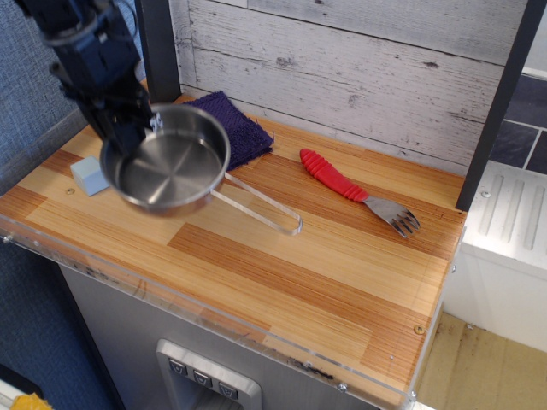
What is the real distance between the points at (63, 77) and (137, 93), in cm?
7.2
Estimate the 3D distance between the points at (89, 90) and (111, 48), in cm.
3.5
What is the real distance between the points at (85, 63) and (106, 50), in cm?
1.9
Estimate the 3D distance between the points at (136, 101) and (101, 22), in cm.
5.7
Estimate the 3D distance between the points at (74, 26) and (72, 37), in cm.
0.8
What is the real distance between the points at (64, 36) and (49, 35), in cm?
1.0
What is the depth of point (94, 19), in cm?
34.6
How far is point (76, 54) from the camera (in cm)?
34.6
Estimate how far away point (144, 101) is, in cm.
35.8
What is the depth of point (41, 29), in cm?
33.7
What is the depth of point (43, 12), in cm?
32.7
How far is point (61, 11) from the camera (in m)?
0.328
